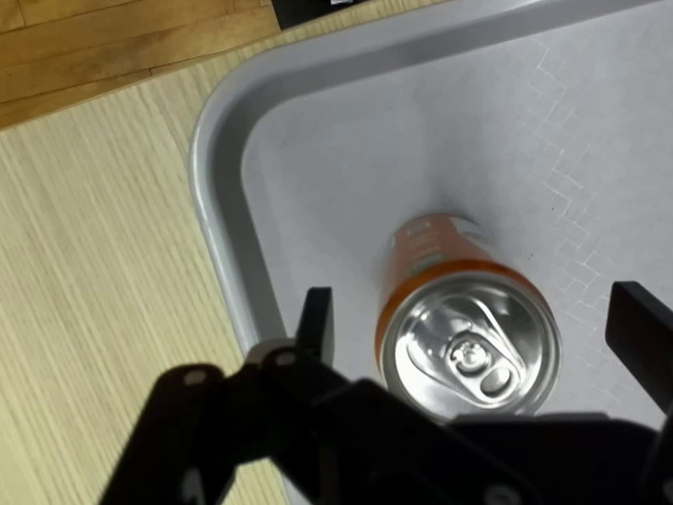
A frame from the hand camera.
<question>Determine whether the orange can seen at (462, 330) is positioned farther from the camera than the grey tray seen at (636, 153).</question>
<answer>No.</answer>
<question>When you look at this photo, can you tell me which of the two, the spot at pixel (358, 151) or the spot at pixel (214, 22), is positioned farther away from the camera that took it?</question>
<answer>spot at pixel (214, 22)</answer>
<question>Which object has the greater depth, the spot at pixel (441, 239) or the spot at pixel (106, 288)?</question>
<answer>spot at pixel (106, 288)</answer>
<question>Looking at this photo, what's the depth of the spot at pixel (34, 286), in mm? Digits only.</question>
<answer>277</answer>
